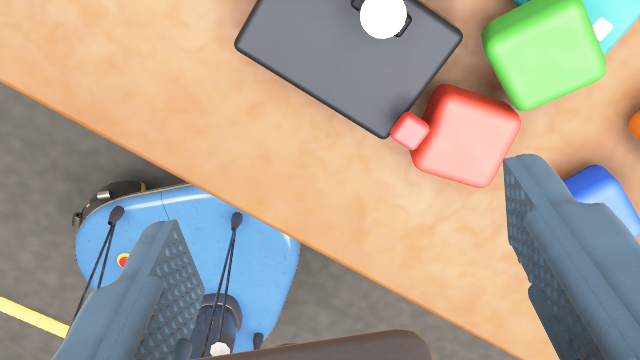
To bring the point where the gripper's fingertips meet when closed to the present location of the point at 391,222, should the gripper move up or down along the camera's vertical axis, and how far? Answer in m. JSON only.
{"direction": "down", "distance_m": 0.037}

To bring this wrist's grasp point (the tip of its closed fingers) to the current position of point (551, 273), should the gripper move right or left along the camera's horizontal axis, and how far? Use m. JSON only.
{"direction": "right", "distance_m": 0.046}

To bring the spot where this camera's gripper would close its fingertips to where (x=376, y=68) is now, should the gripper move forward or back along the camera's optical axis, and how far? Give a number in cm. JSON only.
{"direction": "forward", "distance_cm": 34.1}

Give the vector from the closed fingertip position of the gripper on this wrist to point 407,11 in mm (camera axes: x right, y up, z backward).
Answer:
(66, 155, -279)

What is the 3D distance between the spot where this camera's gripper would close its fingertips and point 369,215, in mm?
480

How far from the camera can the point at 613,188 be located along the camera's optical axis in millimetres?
551

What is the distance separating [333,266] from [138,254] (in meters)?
1.518

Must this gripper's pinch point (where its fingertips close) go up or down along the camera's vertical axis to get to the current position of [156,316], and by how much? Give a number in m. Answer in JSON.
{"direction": "down", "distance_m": 0.019}

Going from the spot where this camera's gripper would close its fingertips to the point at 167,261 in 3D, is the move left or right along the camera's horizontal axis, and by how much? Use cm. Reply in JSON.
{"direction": "left", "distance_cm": 4.8}

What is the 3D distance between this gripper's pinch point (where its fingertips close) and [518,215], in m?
0.049

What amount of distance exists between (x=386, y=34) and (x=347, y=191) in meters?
0.243

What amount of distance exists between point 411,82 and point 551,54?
126mm

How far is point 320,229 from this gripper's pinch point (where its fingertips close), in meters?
0.489

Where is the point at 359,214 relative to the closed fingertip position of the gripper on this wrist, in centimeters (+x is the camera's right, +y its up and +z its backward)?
(4.1, -2.7, -47.6)

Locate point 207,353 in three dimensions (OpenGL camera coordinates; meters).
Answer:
(-0.252, -0.388, -1.177)

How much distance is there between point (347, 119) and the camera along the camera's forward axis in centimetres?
57.6

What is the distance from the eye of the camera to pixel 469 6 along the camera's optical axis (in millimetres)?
519

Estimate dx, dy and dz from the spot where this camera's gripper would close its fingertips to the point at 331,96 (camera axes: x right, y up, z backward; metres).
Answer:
(0.004, 0.096, -0.355)

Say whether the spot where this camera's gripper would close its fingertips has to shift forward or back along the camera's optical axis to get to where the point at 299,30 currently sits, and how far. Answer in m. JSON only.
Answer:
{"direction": "forward", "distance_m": 0.326}

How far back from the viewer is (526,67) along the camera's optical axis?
0.485 metres
